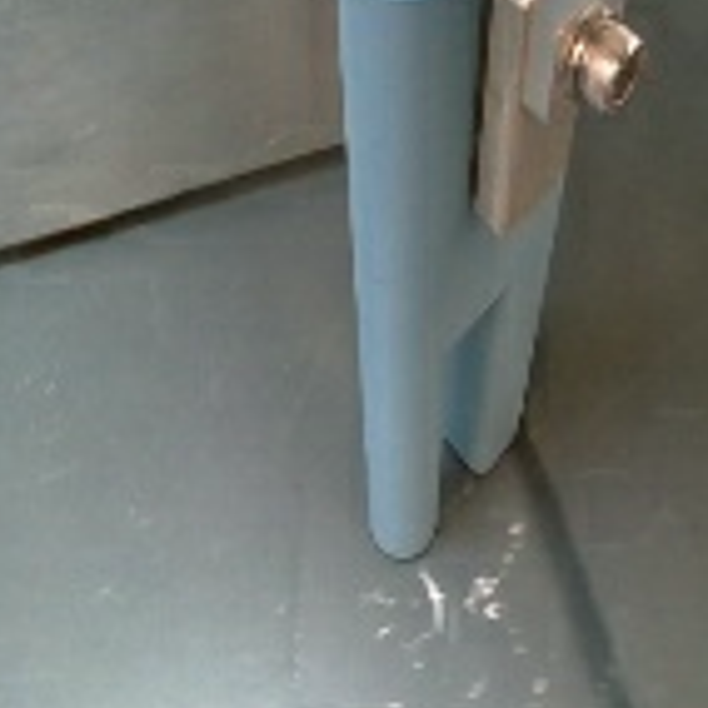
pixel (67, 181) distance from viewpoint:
27.9 cm.
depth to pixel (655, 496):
20.3 cm.
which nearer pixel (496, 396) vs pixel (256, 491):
Pixel (496, 396).
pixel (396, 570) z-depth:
23.2 cm.
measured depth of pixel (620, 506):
21.0 cm.
